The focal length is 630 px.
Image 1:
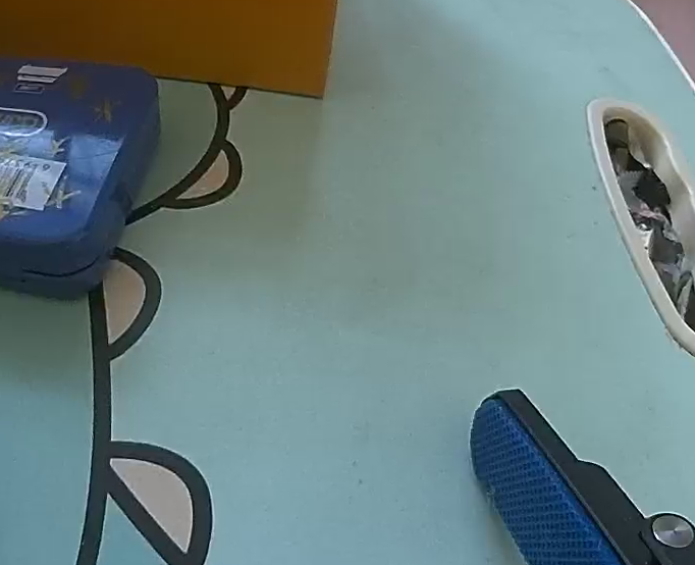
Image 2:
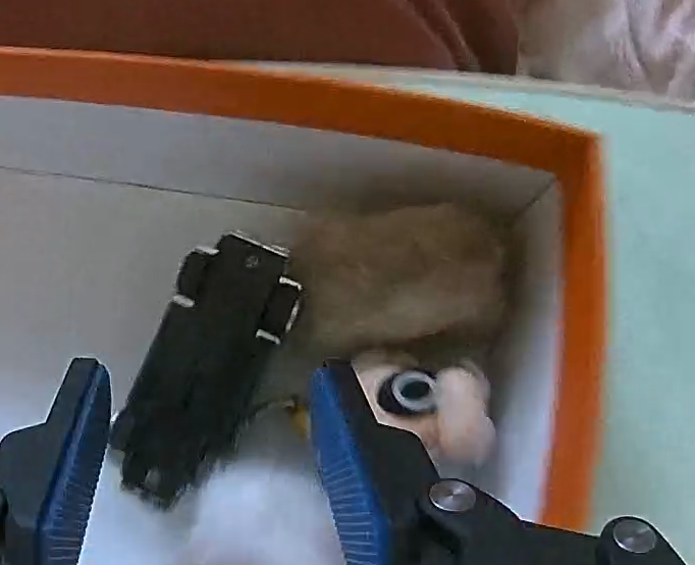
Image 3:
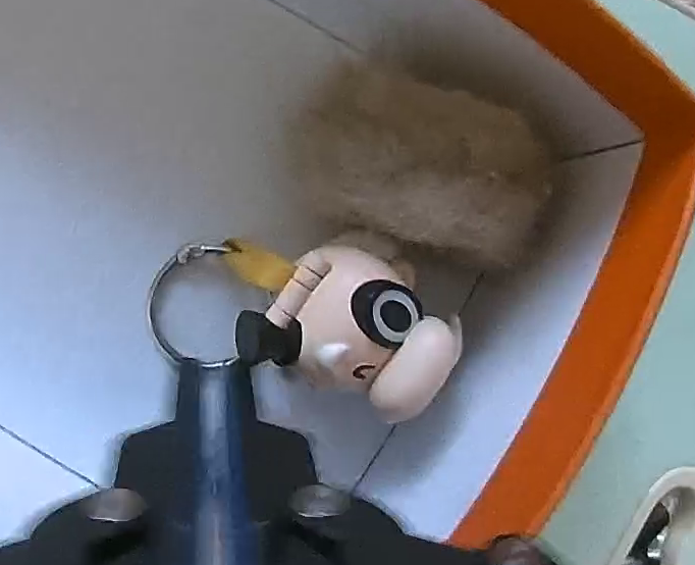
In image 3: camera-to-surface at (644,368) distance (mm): 153
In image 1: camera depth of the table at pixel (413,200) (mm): 162
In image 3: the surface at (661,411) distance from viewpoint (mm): 155
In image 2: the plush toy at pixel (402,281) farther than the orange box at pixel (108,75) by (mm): 25
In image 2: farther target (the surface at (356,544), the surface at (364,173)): surface at (364,173)
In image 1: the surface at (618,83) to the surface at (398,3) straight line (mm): 91
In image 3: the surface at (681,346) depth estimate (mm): 156
